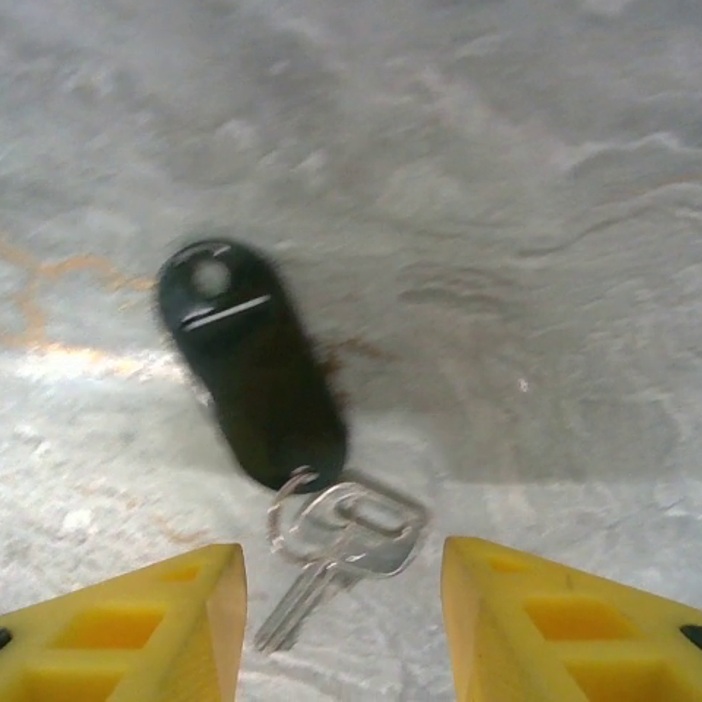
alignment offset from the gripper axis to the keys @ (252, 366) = Left 1.6cm, up 2.8cm.
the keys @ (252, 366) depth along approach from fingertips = 1.8cm.
